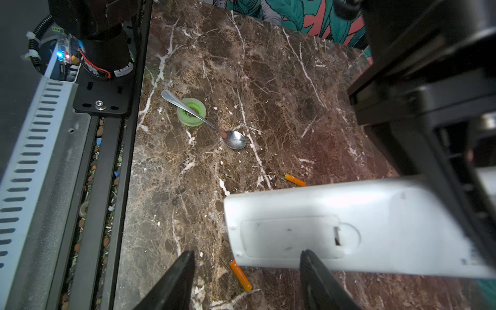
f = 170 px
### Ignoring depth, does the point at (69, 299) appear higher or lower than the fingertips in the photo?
Lower.

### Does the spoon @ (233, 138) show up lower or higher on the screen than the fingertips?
Higher.

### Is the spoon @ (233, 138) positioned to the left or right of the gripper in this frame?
Left.

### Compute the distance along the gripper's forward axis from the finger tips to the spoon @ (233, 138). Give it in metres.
0.232 metres.

